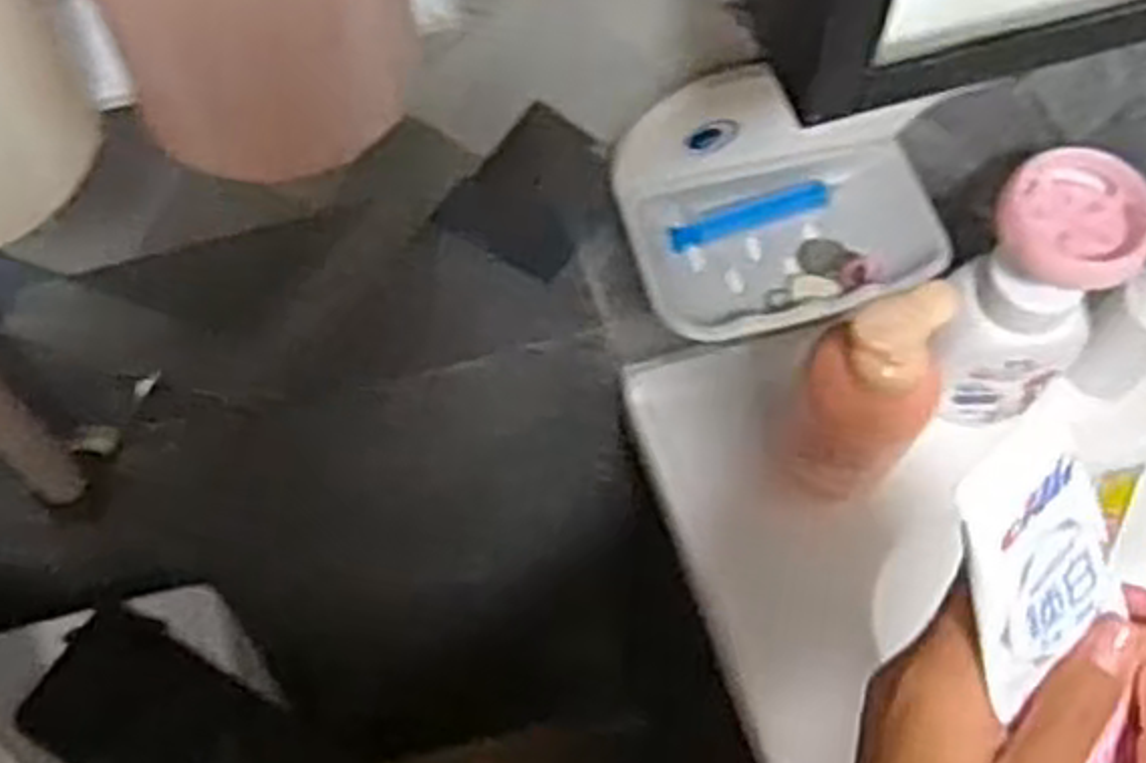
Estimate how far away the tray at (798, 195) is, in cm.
56.1
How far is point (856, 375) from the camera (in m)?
0.60
